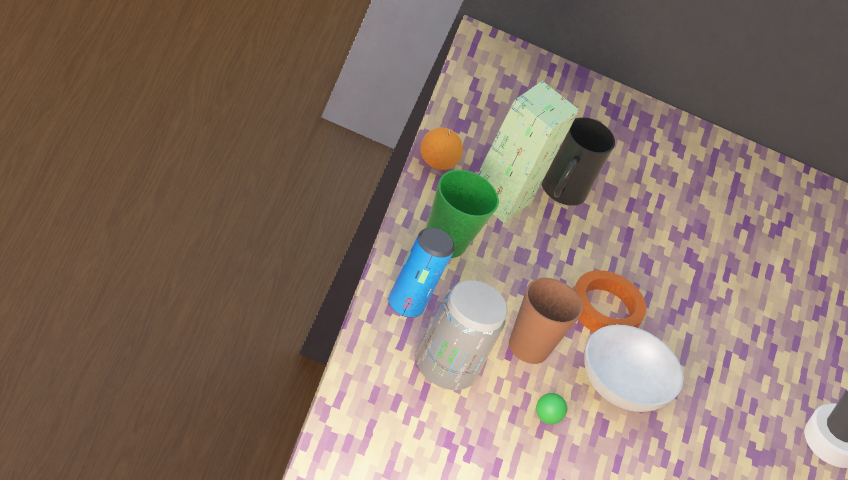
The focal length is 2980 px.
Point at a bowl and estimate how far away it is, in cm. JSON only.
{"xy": [632, 368], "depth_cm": 417.7}
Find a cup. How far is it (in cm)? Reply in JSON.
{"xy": [462, 207], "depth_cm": 423.1}
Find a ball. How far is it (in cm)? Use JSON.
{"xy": [551, 408], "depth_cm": 402.4}
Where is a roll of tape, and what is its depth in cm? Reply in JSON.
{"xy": [615, 288], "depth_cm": 426.9}
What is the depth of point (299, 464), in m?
3.853
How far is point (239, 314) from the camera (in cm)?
517.3
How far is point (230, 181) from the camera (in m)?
5.393
